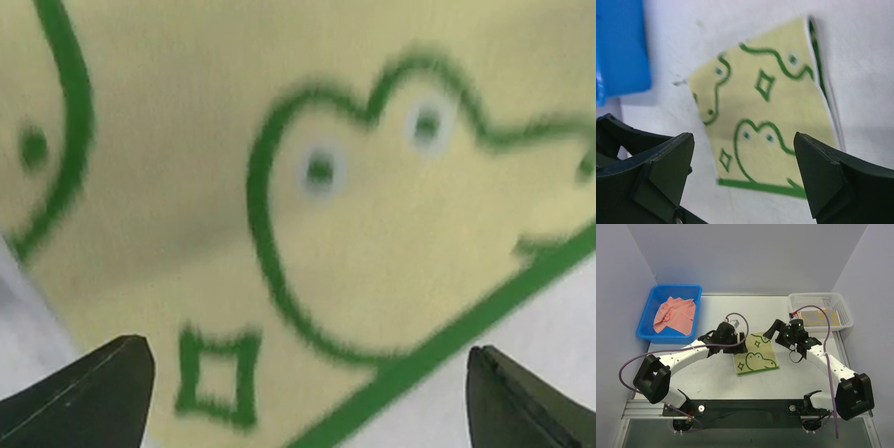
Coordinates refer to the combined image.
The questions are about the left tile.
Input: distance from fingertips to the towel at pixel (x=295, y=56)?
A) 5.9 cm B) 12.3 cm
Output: B) 12.3 cm
